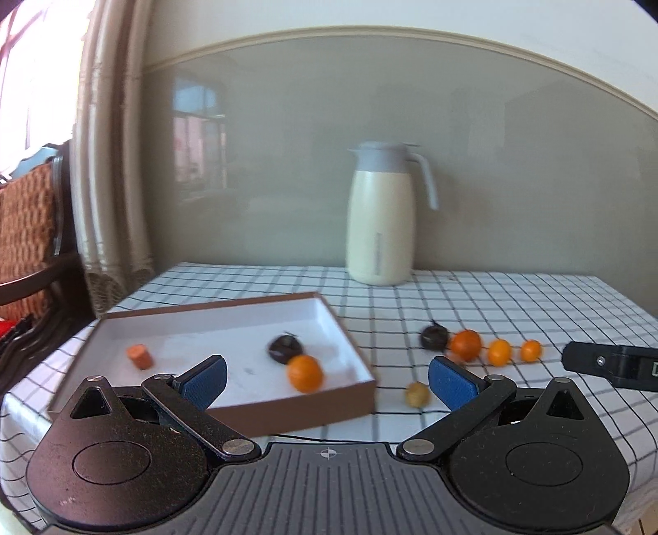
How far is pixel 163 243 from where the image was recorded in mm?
730

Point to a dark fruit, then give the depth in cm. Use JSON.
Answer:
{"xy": [285, 348], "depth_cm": 35.0}

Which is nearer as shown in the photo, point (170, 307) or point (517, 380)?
point (517, 380)

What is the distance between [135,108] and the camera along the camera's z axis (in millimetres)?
551

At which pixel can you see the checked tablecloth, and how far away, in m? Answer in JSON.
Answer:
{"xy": [513, 296], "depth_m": 0.532}

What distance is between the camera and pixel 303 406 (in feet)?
0.829

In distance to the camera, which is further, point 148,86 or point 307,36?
point 148,86

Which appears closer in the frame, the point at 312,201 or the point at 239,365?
the point at 239,365

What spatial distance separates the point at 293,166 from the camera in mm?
641

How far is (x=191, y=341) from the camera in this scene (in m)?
0.393

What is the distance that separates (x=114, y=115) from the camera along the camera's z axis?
52.8cm

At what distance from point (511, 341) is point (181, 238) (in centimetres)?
75.6

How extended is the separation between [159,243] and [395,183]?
2.012 ft

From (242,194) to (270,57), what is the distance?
1.105 ft

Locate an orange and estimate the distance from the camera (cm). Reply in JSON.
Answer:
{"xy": [305, 372], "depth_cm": 29.5}

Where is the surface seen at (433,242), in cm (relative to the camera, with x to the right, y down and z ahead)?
(23.5, -9.3, 66.5)

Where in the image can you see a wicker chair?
(29,230)

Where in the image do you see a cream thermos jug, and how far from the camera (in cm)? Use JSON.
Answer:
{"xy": [380, 214], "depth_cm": 53.9}

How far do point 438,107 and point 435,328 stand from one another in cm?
48.5

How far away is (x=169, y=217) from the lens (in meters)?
0.705

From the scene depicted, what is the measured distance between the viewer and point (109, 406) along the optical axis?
65 millimetres

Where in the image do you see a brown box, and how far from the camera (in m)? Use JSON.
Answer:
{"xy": [287, 407], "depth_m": 0.248}

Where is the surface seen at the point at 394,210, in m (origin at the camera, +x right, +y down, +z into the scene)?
(0.117, -0.132, 0.538)
